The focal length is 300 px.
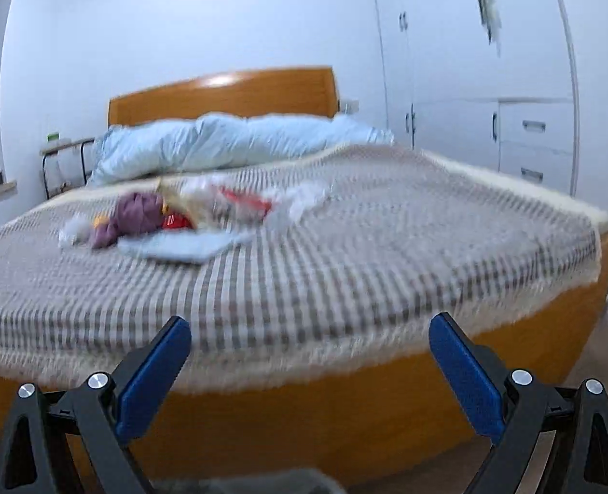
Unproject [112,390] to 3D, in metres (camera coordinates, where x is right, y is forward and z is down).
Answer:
(-0.054, 0.064, 0.041)

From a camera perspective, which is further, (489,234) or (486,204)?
(486,204)

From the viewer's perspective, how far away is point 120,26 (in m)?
1.565

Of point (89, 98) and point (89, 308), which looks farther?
point (89, 98)

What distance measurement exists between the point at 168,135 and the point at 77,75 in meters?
1.637

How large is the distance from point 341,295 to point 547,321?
296mm

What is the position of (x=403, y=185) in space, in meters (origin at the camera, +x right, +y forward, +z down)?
(0.208, 0.592, -0.128)

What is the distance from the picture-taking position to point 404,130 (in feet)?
6.489

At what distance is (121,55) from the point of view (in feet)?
5.467

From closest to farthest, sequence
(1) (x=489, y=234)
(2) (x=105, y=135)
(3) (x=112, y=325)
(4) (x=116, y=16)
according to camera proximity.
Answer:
1. (3) (x=112, y=325)
2. (1) (x=489, y=234)
3. (2) (x=105, y=135)
4. (4) (x=116, y=16)

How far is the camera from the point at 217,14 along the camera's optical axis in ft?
5.611

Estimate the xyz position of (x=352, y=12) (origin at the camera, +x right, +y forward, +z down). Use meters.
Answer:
(0.393, 1.856, -1.911)

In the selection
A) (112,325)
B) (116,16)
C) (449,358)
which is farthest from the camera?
(116,16)

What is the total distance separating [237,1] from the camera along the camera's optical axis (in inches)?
66.69

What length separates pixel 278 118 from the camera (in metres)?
1.108

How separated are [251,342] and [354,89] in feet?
7.688

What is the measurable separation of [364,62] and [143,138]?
1.792 meters

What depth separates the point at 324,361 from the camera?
225mm

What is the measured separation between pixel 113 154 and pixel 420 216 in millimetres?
1513

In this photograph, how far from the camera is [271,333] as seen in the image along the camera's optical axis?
225 millimetres

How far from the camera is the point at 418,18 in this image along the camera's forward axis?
138.3 cm

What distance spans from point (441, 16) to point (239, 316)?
1.832 meters

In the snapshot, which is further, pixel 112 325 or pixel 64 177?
pixel 64 177
